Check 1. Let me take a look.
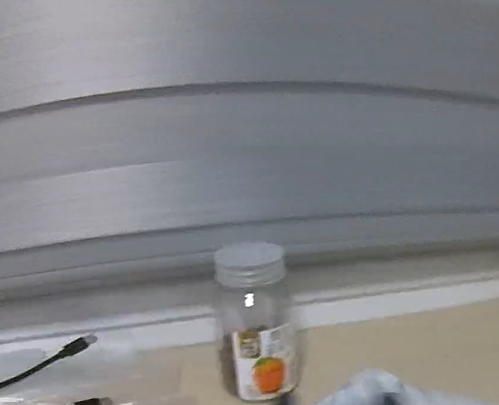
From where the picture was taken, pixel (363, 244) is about 283 mm away.
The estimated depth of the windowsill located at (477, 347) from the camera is 277 mm.
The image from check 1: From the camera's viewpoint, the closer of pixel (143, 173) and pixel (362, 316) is pixel (143, 173).
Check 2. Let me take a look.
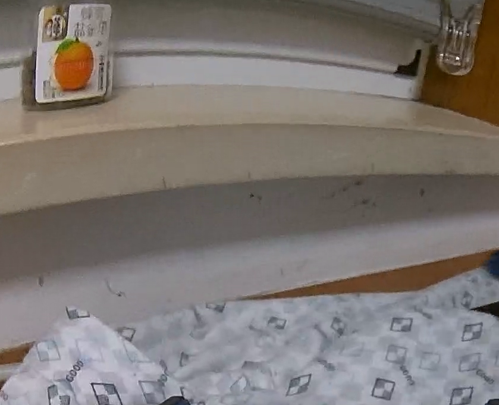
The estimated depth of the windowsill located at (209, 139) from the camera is 176 mm.
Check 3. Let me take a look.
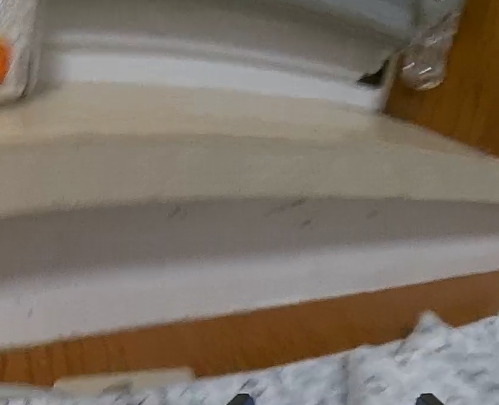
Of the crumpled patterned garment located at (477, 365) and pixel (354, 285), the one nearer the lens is the crumpled patterned garment located at (477, 365).
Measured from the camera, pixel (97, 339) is 211 mm away.
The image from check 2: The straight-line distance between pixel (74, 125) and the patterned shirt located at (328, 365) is 145 mm.
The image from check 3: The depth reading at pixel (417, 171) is 224 mm.
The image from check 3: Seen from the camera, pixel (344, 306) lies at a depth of 278 mm.
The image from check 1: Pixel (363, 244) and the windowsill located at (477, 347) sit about 116 mm from each other.
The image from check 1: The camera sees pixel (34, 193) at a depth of 250 mm.
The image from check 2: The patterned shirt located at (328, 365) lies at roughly 178 mm from the camera.
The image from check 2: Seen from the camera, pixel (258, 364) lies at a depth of 185 mm.
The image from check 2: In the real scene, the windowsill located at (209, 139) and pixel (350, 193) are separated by 124 mm, point to point.
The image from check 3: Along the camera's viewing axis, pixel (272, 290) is 261 mm out.
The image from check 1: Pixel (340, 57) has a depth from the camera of 264 mm.
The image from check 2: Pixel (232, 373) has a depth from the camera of 180 mm.
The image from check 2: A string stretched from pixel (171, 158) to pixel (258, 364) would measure 95 mm.
